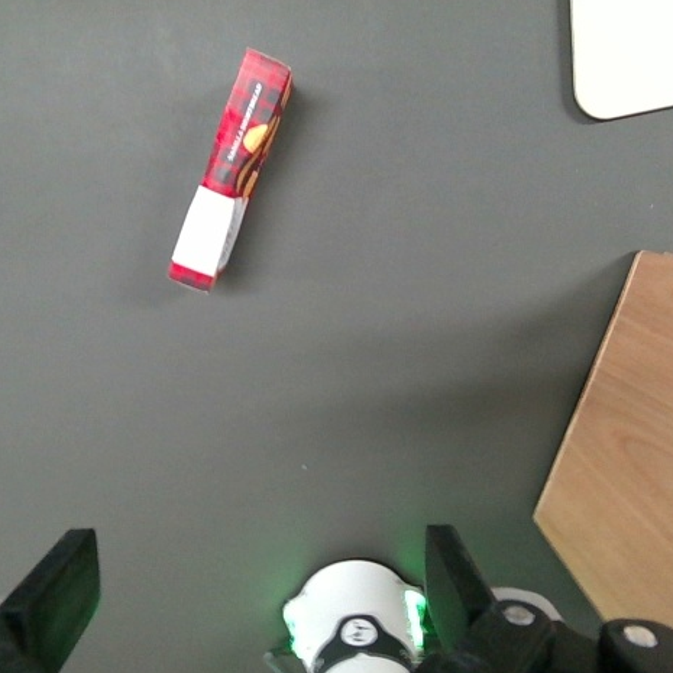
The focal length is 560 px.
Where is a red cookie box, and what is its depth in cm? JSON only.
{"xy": [235, 165], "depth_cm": 49.4}
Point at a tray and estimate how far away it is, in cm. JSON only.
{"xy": [657, 54], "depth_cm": 55.5}
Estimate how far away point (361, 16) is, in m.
0.544
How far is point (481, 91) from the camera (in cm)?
56.5
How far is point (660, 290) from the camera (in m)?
0.562
